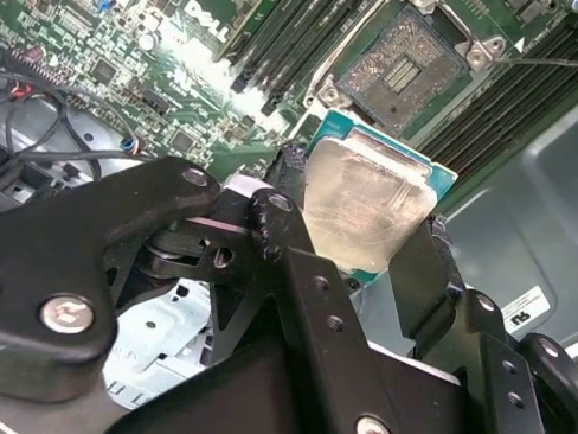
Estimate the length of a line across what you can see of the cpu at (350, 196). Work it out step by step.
Physical size: about 4.1 cm
Edge pixels: (303, 170), (413, 231)
Size in pixels = sqrt((413 - 303)^2 + (231 - 170)^2) = 126 px
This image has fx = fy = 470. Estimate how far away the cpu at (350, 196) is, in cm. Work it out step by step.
Depth = focal length * physical size / size in pixels = 470 * 4.1 / 126 = 15.3 cm
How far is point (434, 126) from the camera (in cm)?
28.7
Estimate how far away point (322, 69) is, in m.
0.268
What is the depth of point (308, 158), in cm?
13.8
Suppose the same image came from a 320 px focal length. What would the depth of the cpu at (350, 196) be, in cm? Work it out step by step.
Depth = focal length * physical size / size in pixels = 320 * 4.1 / 126 = 10.4 cm
